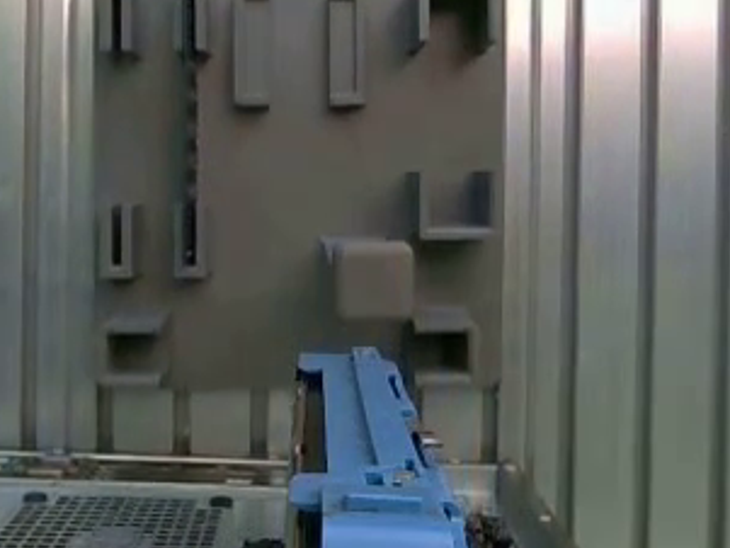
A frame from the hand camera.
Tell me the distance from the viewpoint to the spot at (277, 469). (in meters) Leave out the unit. 0.487
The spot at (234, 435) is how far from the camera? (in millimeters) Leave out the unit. 500
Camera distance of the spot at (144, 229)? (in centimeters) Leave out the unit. 47.7
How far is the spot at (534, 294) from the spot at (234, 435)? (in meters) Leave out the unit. 0.171
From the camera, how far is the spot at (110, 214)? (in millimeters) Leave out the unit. 458
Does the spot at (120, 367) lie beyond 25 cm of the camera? Yep
